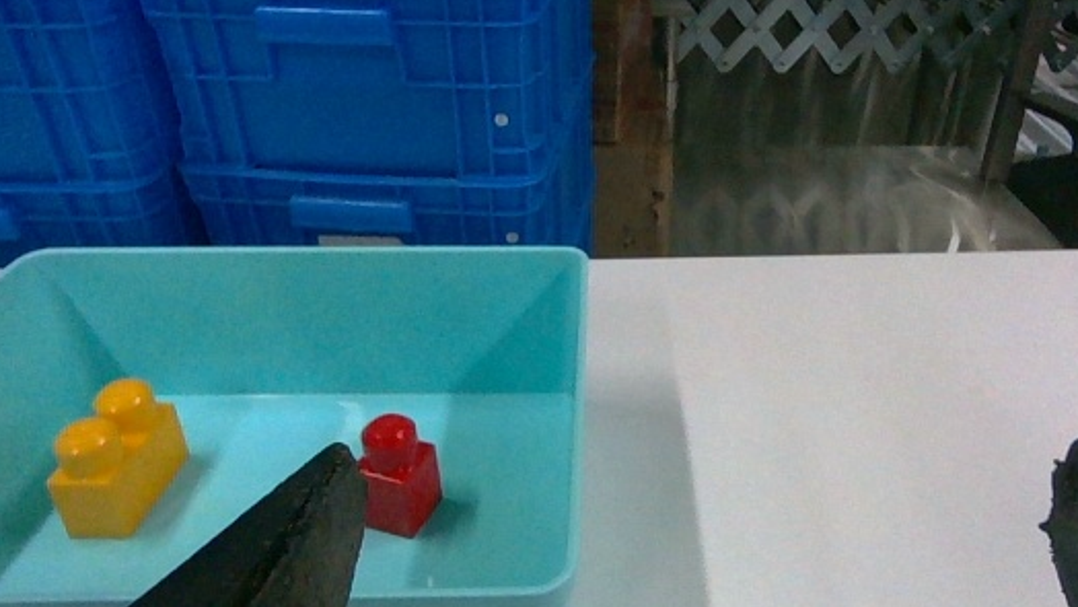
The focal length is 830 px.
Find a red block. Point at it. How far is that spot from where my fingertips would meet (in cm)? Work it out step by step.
Where the fingertips would meet: pixel (698, 456), depth ~ 10.1 cm
Red block: pixel (400, 472), depth ~ 39.2 cm
Ahead = object depth - fingertip depth = 39.2 - 10.1 = 29.1 cm
Right of the fingertips ~ -11.5 cm
Down from the fingertips ~ 7.3 cm
Distance = sqrt(ahead**2 + right**2 + down**2) = sqrt(29.1**2 + (-11.5)**2 + 7.3**2) = 32.1 cm
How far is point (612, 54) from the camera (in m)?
1.06
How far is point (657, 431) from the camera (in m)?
0.49
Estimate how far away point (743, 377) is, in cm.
53.6
